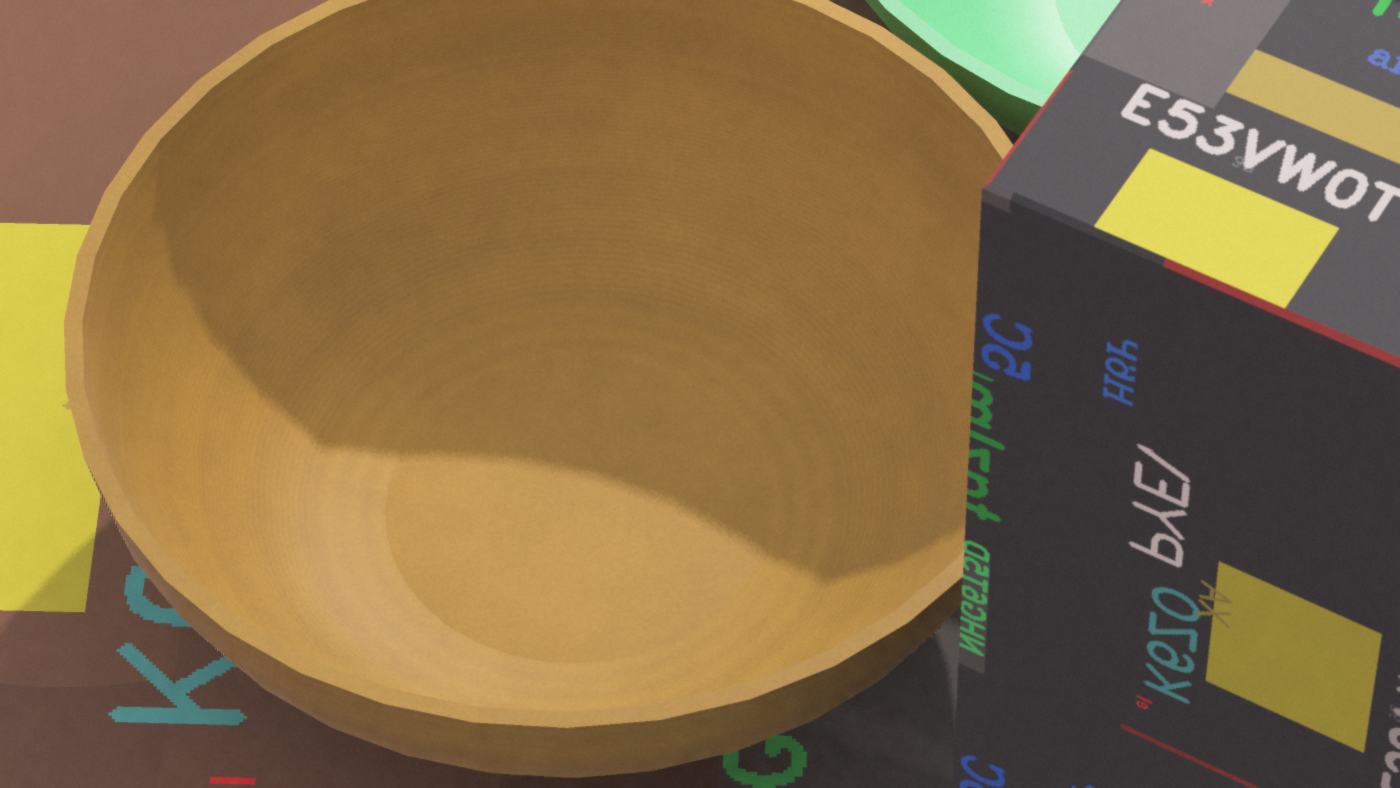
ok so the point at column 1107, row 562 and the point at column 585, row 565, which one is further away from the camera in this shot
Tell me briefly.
the point at column 585, row 565

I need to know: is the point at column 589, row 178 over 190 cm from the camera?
No

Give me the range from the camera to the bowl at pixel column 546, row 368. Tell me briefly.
Roughly 92.8 cm from the viewpoint.

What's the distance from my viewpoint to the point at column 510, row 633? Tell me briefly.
I'd estimate 89.2 cm.

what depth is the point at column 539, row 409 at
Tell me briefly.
Around 92.3 cm.

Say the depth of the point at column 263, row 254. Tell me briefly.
I'd estimate 91.9 cm.

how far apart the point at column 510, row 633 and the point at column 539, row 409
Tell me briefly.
~4.8 cm

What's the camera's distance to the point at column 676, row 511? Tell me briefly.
About 90.8 cm from the camera.

